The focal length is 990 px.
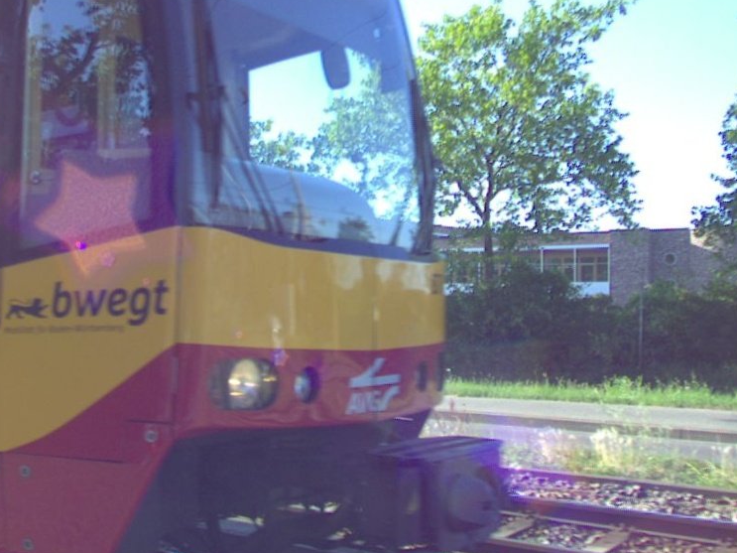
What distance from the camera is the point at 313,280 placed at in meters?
3.51

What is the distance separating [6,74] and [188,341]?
1.23m

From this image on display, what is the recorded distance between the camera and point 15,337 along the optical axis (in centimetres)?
332

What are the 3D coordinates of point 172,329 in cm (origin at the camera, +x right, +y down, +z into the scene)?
(-64, 17, 318)

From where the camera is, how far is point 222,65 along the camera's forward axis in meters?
3.39

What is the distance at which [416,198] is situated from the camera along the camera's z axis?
474 centimetres

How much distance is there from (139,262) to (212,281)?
10.2 inches

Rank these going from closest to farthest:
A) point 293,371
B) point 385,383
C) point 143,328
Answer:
point 143,328 → point 293,371 → point 385,383

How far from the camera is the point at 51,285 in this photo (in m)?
3.34

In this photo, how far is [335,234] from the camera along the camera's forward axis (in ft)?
12.1

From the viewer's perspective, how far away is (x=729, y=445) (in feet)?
29.5

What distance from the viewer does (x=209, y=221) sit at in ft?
10.5

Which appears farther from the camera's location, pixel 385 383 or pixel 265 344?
pixel 385 383

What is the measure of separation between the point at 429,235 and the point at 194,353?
1826 millimetres

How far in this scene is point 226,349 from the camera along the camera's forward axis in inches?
127

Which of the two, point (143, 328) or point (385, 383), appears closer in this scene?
point (143, 328)

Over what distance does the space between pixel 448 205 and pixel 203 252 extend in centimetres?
176

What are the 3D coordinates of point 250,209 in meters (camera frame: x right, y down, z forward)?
(-0.43, -0.23, 3.52)

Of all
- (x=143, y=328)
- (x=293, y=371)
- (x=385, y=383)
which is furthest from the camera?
(x=385, y=383)

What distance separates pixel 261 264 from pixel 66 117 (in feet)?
2.77

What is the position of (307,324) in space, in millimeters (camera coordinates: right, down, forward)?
(-220, 161, 3471)

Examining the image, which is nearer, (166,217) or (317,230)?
(166,217)

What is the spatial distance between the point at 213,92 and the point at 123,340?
0.87m
